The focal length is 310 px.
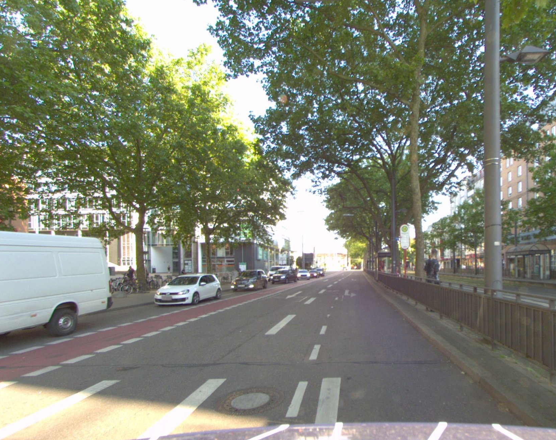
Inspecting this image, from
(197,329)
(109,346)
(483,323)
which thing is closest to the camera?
(483,323)

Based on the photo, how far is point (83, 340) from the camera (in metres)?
8.58

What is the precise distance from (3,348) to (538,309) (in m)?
11.1

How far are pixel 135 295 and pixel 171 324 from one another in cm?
1218

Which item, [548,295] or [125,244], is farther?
[125,244]

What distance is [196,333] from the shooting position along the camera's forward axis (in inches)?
339

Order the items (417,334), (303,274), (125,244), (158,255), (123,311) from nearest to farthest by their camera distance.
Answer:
(417,334)
(123,311)
(303,274)
(125,244)
(158,255)

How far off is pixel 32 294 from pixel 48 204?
2117 cm

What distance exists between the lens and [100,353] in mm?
7023

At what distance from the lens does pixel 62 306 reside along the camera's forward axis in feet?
28.5

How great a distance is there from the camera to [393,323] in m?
7.92

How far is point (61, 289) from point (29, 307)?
89cm

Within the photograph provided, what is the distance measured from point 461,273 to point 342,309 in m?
36.6

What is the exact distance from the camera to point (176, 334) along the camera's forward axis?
853cm

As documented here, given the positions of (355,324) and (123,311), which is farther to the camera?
(123,311)

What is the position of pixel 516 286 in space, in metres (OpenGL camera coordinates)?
(18.23, -4.84, -19.98)

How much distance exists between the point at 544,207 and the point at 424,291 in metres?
19.6

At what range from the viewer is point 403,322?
7.87 metres

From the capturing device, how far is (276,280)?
3311 cm

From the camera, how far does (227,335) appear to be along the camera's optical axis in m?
8.01

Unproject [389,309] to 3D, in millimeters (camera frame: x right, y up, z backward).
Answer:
(4173, -3302, -10542)

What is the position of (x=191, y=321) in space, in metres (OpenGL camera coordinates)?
(-2.79, -3.45, -10.63)

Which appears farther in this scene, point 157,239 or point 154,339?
point 157,239
